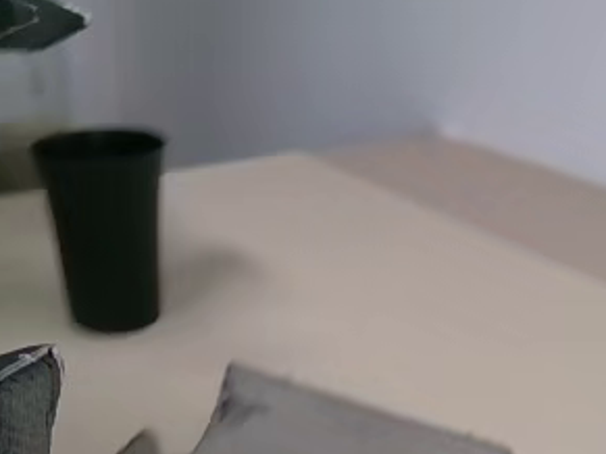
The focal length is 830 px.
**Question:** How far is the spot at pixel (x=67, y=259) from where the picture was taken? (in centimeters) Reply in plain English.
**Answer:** The spot at pixel (x=67, y=259) is at a depth of 48.6 cm.

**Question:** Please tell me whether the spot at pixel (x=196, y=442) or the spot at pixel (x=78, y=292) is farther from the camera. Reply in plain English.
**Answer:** Between the spot at pixel (x=196, y=442) and the spot at pixel (x=78, y=292), the greater distance from the camera belongs to the spot at pixel (x=78, y=292).

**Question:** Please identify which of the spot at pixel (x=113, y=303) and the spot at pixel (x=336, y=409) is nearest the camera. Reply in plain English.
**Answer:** Comparing how far the spot at pixel (x=113, y=303) and the spot at pixel (x=336, y=409) are from the camera, the nearer is the spot at pixel (x=336, y=409).

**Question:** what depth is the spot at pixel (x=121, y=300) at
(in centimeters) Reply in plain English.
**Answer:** The spot at pixel (x=121, y=300) is at a depth of 49.8 cm.

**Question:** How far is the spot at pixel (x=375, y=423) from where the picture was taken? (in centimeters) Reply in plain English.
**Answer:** The z-distance from the camera to the spot at pixel (x=375, y=423) is 37.4 cm.

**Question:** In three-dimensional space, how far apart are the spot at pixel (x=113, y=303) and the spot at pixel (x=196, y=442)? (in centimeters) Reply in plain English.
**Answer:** The estimated distance from the spot at pixel (x=196, y=442) to the spot at pixel (x=113, y=303) is 12.6 cm.

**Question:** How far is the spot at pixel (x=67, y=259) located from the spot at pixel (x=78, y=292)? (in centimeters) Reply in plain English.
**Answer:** A string stretched from the spot at pixel (x=67, y=259) to the spot at pixel (x=78, y=292) would measure 2.2 cm.

